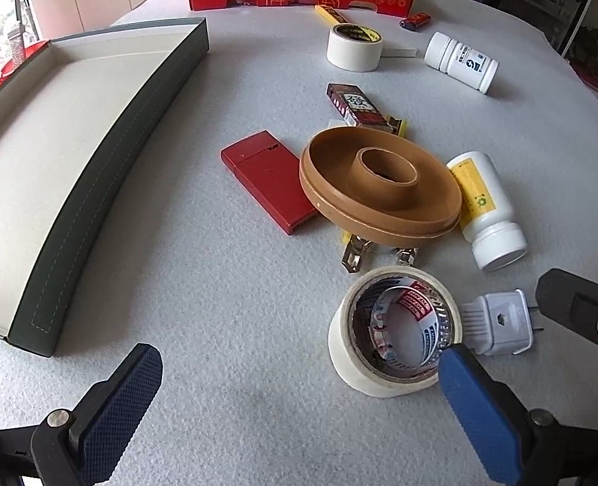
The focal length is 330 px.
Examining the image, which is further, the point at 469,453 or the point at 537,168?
the point at 537,168

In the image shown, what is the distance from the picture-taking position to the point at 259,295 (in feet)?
0.50

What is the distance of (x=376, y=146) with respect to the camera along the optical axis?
18.1 cm

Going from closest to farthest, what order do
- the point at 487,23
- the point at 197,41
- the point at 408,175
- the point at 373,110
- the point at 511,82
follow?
1. the point at 408,175
2. the point at 373,110
3. the point at 197,41
4. the point at 511,82
5. the point at 487,23

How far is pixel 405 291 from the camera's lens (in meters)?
0.14

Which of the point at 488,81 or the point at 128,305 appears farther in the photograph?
the point at 488,81

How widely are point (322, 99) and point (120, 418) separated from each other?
23.5 centimetres

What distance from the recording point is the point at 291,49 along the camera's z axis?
10.79 inches

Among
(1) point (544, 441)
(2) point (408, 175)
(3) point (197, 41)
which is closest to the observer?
(1) point (544, 441)

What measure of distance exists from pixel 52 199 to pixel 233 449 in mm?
182

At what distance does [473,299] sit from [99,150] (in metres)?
0.21

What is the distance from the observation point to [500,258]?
147 millimetres

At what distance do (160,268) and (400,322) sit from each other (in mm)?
118

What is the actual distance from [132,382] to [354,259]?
11.4cm

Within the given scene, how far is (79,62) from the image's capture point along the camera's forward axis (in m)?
0.26

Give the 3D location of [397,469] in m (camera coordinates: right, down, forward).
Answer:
(0.043, 0.097, 0.114)

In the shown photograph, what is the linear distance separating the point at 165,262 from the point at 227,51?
220 millimetres

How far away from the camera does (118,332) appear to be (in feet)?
0.45

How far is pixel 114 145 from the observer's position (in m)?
0.16

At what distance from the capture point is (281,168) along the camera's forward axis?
181 mm

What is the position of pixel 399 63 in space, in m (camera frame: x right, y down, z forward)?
(0.097, -0.176, 0.278)

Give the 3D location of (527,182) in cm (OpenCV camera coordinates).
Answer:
(17.7, -4.9, 21.0)
